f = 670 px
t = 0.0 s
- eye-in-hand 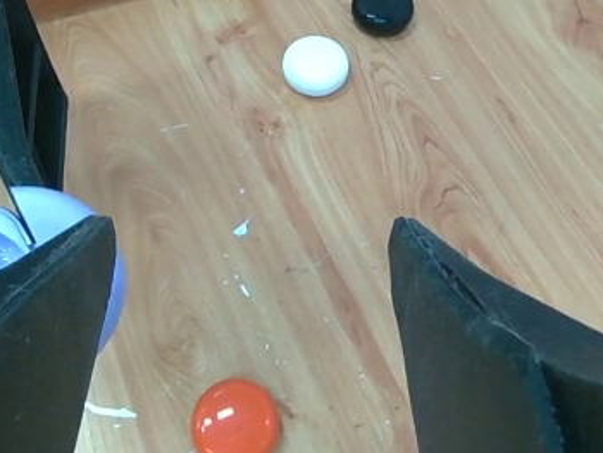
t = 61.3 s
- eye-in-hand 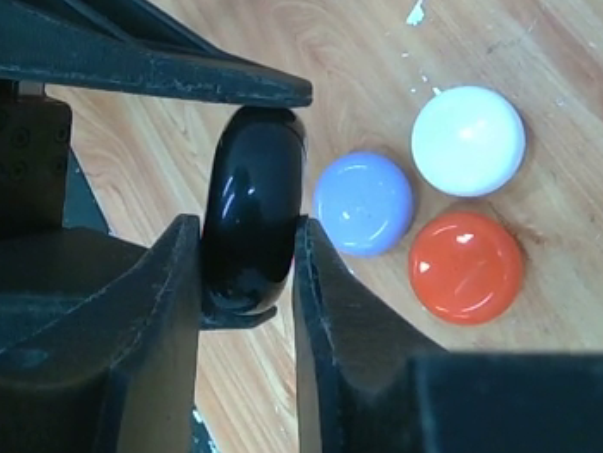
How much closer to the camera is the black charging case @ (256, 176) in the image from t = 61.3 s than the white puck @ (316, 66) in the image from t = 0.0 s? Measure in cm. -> 35.4
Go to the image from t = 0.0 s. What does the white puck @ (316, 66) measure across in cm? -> 5.1
